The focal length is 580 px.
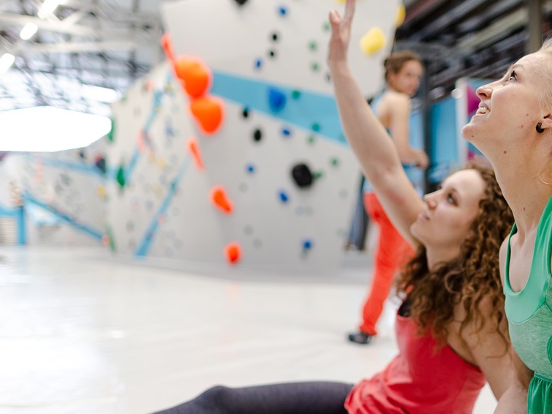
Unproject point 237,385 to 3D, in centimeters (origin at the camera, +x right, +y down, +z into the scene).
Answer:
(-14, 67, 219)

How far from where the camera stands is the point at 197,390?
2.13 meters

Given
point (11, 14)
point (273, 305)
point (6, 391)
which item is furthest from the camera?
point (11, 14)

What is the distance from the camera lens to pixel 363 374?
7.47 ft

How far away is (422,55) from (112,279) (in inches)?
323

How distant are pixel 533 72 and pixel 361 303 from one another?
3.47m

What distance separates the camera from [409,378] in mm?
1180

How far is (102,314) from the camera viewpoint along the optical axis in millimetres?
3770

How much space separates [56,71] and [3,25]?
217cm

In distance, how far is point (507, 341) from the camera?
103 cm

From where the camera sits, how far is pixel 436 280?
3.88ft

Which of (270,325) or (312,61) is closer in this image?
(270,325)

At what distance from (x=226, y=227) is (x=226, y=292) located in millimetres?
1664

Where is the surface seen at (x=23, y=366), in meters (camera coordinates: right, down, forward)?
(-1.04, 0.66, 2.50)

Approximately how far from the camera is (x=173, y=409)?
1276 millimetres

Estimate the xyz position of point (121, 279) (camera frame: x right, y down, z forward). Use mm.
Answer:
(-1546, 736, 6011)

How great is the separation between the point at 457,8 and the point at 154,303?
25.8ft

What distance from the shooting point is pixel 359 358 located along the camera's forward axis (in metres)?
2.53

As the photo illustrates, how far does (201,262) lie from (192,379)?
4.70 m

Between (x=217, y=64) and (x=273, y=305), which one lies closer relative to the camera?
(x=273, y=305)

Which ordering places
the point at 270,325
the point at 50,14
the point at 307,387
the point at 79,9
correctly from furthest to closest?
the point at 79,9
the point at 50,14
the point at 270,325
the point at 307,387

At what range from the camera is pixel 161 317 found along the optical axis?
3.64 metres

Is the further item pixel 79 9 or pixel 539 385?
pixel 79 9
